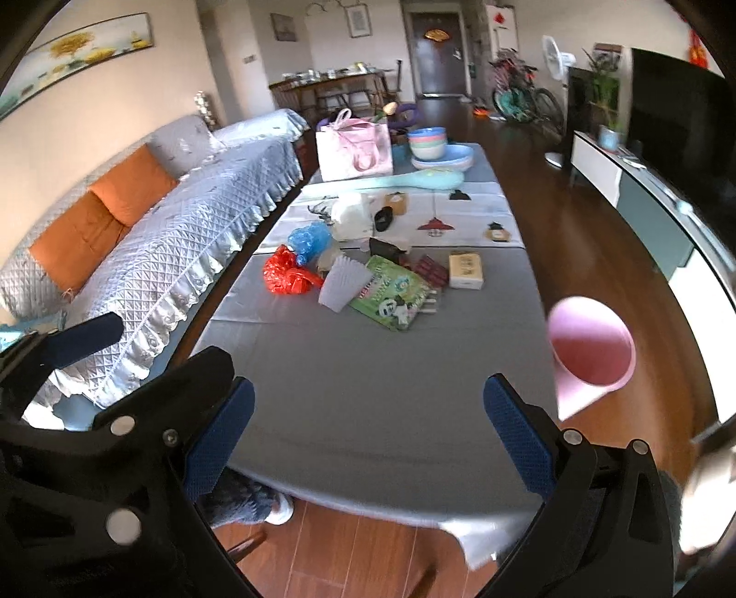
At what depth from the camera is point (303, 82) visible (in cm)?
278.2

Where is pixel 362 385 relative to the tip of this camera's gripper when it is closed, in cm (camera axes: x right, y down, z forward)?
(-0.9, 7.2, 23.1)

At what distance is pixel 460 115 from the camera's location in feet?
10.170

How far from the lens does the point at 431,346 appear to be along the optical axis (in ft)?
1.257

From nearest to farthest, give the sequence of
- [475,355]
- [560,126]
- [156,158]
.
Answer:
[475,355]
[156,158]
[560,126]

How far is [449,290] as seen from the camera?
0.447 meters

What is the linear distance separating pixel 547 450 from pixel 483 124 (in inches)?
143.19

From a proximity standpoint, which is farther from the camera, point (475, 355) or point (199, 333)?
point (199, 333)

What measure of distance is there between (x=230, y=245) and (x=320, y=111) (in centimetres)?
366.2

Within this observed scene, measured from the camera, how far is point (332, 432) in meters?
0.320

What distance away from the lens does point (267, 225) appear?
154.3 centimetres

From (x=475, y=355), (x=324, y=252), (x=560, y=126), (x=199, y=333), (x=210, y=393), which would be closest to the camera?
(x=210, y=393)

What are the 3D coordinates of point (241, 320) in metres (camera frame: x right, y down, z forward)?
(-0.230, 0.033, 0.476)

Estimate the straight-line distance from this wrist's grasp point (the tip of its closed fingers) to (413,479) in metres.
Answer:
0.216

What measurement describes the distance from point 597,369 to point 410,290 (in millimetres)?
593

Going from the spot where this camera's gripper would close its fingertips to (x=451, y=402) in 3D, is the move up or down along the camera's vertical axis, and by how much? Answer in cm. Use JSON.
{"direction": "down", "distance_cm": 8.7}

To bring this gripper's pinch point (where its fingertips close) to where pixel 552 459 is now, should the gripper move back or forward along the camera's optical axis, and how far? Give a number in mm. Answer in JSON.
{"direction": "back", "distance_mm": 72}

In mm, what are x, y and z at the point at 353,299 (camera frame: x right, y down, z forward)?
(-23, -5, 454)

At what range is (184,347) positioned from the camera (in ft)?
3.171

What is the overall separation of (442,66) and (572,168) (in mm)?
4584

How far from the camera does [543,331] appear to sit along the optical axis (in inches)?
14.24

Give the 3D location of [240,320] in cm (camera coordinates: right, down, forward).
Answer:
(-23.2, 3.3, 47.7)

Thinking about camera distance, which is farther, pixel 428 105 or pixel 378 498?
pixel 428 105

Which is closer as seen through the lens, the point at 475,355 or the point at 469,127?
the point at 475,355

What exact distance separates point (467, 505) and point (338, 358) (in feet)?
0.855

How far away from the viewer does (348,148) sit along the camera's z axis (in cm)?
66.5

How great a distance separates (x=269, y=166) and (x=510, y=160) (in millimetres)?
1758
